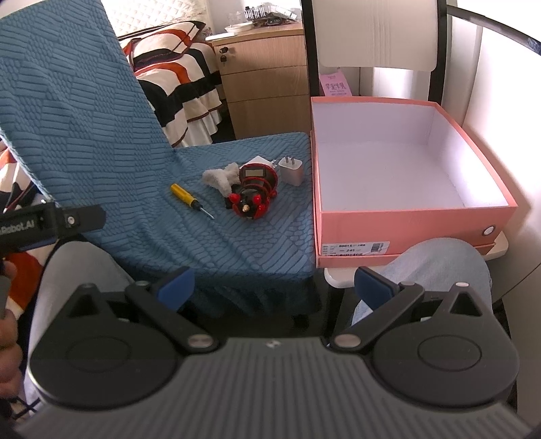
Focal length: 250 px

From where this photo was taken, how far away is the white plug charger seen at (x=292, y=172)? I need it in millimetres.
448
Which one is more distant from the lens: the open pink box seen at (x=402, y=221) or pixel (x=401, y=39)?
pixel (x=401, y=39)
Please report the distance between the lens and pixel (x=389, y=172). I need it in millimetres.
483
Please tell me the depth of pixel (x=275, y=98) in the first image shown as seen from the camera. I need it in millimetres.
1106
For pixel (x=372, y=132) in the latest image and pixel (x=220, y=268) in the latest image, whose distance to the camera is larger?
pixel (x=372, y=132) in the latest image
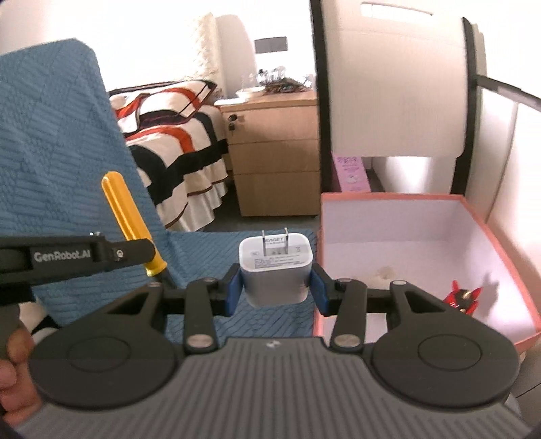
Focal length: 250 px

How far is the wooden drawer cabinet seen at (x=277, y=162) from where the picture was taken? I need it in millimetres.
1109
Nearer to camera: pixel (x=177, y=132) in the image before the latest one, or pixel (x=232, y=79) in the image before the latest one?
pixel (x=177, y=132) in the image before the latest one
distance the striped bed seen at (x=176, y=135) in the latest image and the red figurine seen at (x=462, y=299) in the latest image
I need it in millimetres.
906
